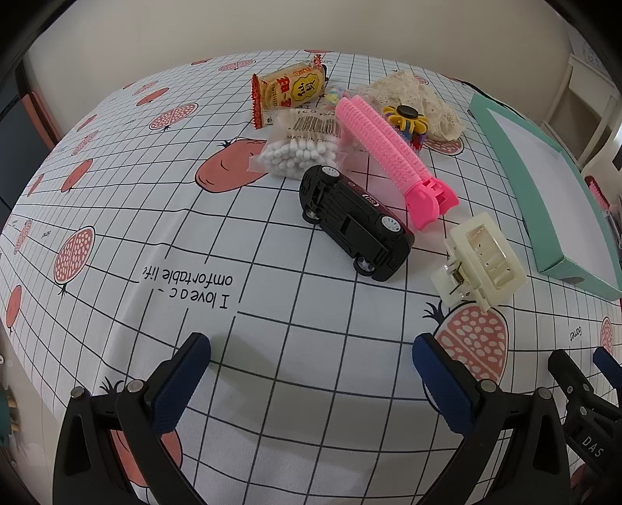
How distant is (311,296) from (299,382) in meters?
0.044

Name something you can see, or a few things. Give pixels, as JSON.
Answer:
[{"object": "pink clips", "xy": [392, 155]}, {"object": "black toy car", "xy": [355, 225]}]

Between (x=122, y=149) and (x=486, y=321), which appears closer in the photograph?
(x=486, y=321)

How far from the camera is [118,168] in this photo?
0.570 ft

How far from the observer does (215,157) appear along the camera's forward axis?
177 mm

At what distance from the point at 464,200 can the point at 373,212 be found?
0.112m

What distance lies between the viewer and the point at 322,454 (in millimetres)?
86

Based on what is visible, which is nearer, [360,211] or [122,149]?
[360,211]

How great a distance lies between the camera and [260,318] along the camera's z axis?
117 mm

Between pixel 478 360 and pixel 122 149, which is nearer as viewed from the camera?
pixel 478 360

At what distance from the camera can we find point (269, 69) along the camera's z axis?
293 millimetres

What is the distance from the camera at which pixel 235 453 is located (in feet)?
0.277

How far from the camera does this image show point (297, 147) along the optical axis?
0.146 meters

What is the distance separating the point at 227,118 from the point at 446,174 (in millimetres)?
225

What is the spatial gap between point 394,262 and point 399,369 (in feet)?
0.176

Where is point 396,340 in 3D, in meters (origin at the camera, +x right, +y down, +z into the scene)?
(0.045, 0.038, 0.112)

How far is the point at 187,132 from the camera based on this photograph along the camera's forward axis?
0.200 m

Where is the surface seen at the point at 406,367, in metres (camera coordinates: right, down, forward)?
(0.049, 0.051, 0.105)
